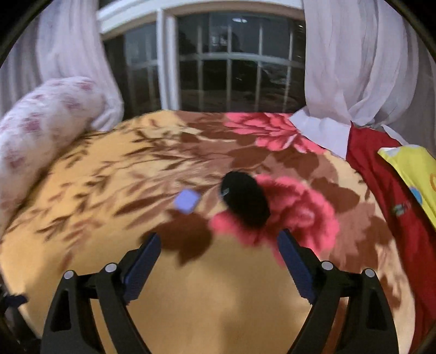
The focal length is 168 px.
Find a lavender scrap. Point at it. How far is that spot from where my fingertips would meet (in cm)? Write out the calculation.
Where the fingertips would meet: at (221, 234), depth ~ 12.9 cm
Lavender scrap: at (187, 201), depth ~ 24.6 cm
Forward = object depth - fingertip depth = 24.6 - 12.9 = 11.7 cm
Right of the fingertips ~ -4.9 cm
Down from the fingertips ~ -1.7 cm
Straight-line distance = sqrt(forward**2 + right**2 + down**2) = sqrt(11.7**2 + (-4.9)**2 + (-1.7)**2) = 12.8 cm
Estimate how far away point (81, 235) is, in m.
0.205
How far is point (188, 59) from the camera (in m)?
0.487
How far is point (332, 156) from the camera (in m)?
0.344
